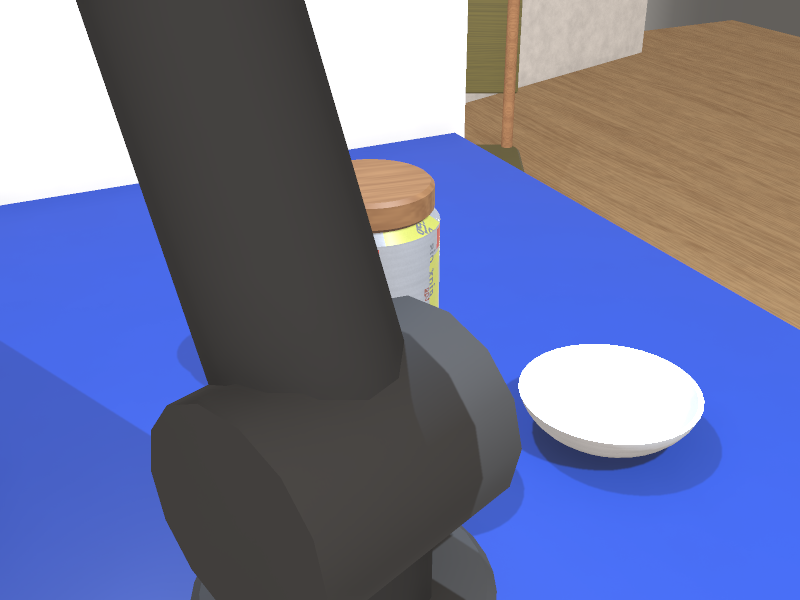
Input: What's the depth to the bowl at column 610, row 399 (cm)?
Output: 55 centimeters
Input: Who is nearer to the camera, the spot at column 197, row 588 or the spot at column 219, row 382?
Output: the spot at column 219, row 382
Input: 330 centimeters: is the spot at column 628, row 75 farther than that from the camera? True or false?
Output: true
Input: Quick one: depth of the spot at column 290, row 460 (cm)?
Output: 29 centimeters
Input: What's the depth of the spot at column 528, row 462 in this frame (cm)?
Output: 51 centimeters
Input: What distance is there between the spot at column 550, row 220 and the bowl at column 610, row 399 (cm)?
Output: 28 centimeters
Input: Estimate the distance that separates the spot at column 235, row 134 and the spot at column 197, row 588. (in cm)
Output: 19 centimeters
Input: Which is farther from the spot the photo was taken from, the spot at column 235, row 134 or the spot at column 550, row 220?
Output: the spot at column 550, row 220
